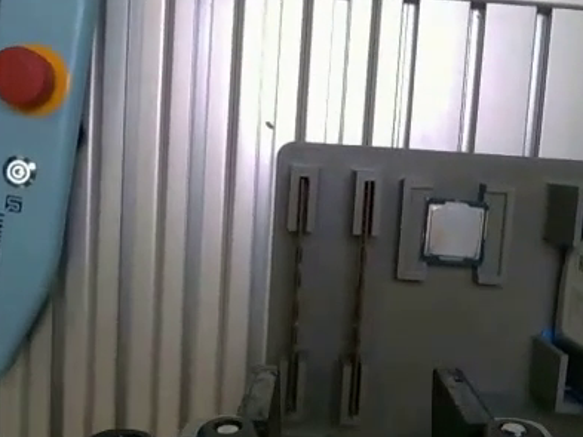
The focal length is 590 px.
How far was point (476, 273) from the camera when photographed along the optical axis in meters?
0.339

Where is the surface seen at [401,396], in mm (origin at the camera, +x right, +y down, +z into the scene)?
(66, 108, 351)

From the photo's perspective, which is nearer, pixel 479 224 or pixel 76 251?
pixel 479 224

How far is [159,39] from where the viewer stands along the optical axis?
34.3 cm

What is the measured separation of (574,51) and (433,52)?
8.4 cm

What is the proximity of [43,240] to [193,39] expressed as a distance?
14.1 centimetres

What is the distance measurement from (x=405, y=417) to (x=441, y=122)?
0.179 metres

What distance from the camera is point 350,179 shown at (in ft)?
1.110

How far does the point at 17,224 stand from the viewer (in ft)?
1.052

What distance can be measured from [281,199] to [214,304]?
0.077m

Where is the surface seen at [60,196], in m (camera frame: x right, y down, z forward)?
(-0.125, -0.012, 0.322)

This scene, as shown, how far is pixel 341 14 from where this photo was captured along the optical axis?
34.0 centimetres

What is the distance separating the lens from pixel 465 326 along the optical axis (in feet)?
1.138

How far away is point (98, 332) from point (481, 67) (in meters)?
0.279

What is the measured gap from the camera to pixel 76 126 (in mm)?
321

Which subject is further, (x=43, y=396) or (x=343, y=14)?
(x=43, y=396)

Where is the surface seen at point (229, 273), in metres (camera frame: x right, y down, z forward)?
(-0.037, 0.033, 0.355)

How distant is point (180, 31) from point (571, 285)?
26.7 centimetres

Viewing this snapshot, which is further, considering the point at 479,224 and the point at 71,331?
the point at 71,331

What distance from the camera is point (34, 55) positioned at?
0.963ft

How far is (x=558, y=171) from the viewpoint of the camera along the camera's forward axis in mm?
338
